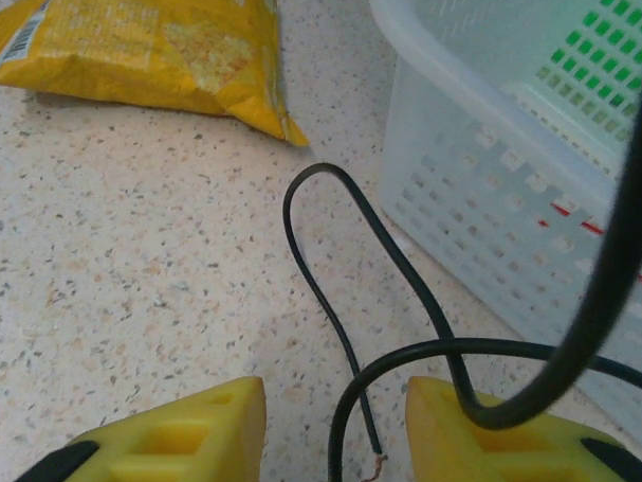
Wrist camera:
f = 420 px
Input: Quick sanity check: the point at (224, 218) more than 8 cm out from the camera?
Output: yep
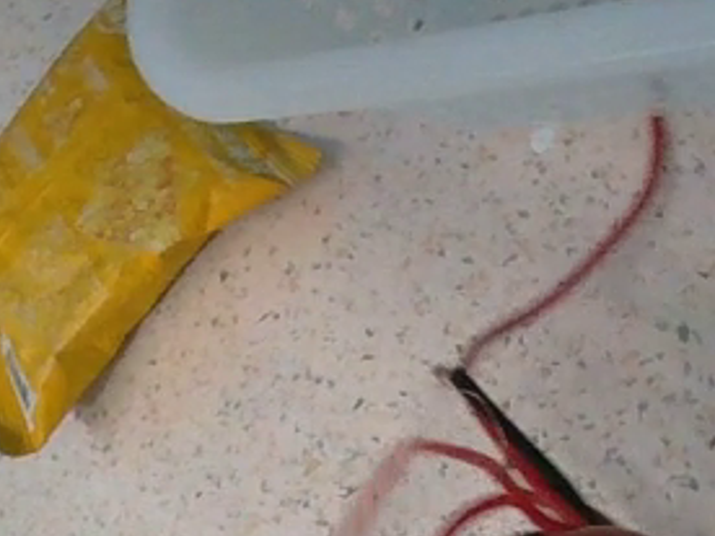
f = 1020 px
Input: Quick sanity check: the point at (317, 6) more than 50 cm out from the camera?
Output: nope
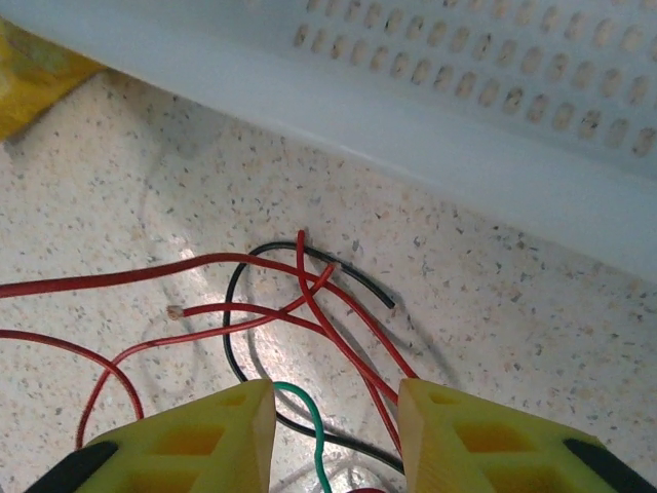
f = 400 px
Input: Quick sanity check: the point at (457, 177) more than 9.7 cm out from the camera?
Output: nope
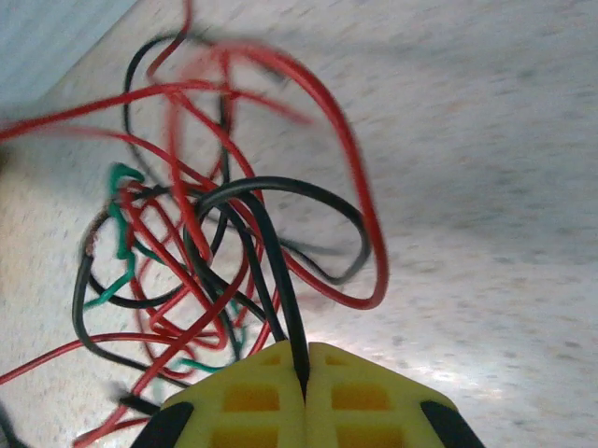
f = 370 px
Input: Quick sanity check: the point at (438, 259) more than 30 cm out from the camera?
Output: nope
